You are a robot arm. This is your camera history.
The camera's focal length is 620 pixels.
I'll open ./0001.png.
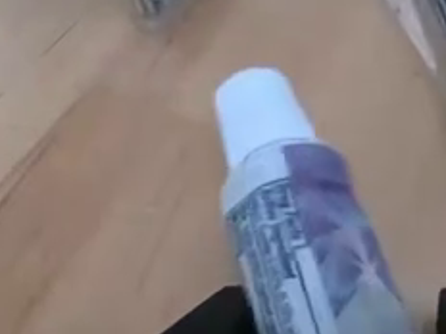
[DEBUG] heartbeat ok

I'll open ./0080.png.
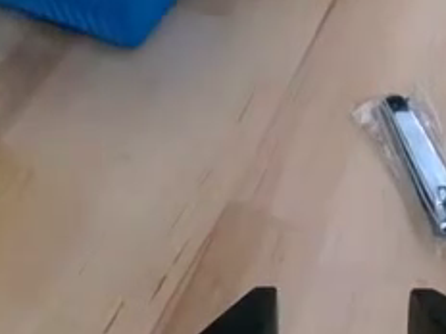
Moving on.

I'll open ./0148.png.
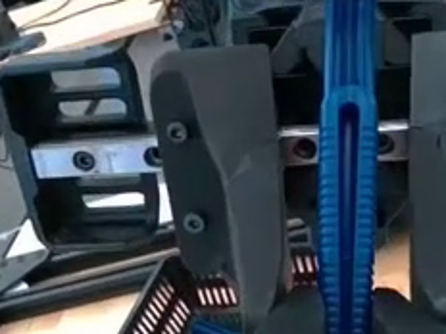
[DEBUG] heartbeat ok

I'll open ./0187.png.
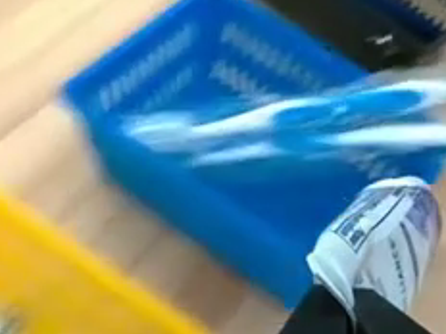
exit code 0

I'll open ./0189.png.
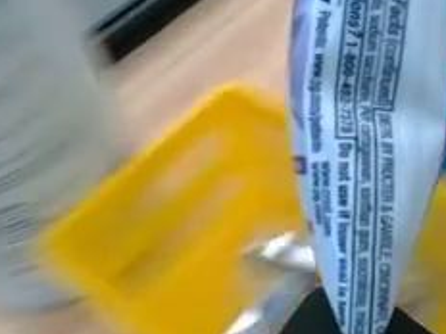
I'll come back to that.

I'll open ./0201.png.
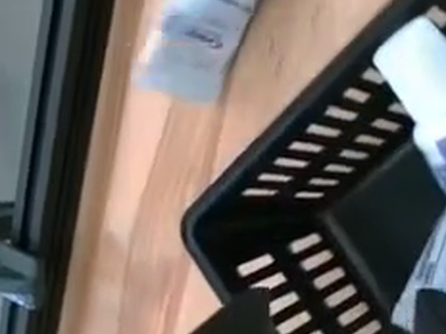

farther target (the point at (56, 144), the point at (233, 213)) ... the point at (56, 144)
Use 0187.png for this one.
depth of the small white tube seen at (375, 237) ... 0.121 m
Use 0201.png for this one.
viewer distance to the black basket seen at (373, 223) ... 0.199 m
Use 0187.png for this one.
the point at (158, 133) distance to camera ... 0.283 m
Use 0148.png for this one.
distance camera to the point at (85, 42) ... 1.857 m
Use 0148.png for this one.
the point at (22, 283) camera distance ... 0.608 m
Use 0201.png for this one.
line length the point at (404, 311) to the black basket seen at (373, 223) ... 0.031 m
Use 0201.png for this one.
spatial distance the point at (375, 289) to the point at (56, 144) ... 0.147 m
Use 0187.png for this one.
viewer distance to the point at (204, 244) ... 0.299 m
